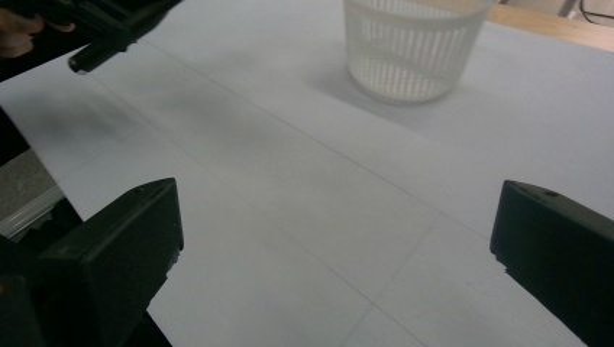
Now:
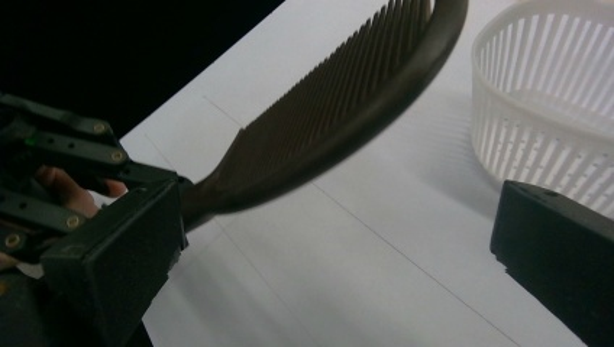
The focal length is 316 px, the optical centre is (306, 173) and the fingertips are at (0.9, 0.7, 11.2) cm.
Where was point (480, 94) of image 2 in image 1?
[352, 16]
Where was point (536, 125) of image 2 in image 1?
[394, 22]
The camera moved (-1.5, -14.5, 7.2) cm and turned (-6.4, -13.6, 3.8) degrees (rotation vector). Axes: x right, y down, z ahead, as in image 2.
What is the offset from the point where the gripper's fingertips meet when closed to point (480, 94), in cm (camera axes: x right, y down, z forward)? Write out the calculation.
Same point in image 1: (352, 16)
Lens distortion: small
With the camera's turn undone = (352, 16) rotated by (6.4, 13.6, -3.8) degrees = (426, -49)
Disparity in y = -49 - 94 = -143 px
Pixels from centre = -49 - 173 = -222 px
Depth = (focal length * move down - pixels from centre * move ahead) / disparity = (316 * (-14.5) - (-222) * 7.2) / (-143) = (-4582 - (-1598.4)) / (-143) = -2983.6 / (-143) = 20.9 cm
Right of the camera = (x - centre x) * depth / focal length = (480 - 306) * 20.9 / 316 = 11.5 cm
Down from the camera = (y - centre y) * depth / focal length = (94 - 173) * 20.9 / 316 = -5.2 cm
From the fingertips = (right, down, depth) - fingertips = (11.5, -5.2, 20.9) - (0.9, 0.7, 11.2) = (10.6, -5.9, 9.7) cm
Between the fingers? no
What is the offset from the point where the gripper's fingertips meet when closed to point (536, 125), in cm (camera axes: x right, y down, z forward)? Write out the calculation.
Same point in image 1: (394, 22)
Lens distortion: small
With the camera's turn undone = (394, 22) rotated by (6.4, 13.6, -3.8) degrees = (478, -52)
Disparity in y = -52 - 125 = -177 px
Pixels from centre = -52 - 173 = -225 px
Depth = (focal length * move down - pixels from centre * move ahead) / disparity = (316 * (-14.5) - (-225) * 7.2) / (-177) = (-4582 - (-1620)) / (-177) = -2962 / (-177) = 16.7 cm
Right of the camera ~ 12.3 cm
Down from the camera ~ -2.6 cm
From the fingertips = (right, down, depth) - fingertips = (12.3, -2.6, 16.7) - (0.9, 0.7, 11.2) = (11.4, -3.3, 5.5) cm
Between the fingers? no
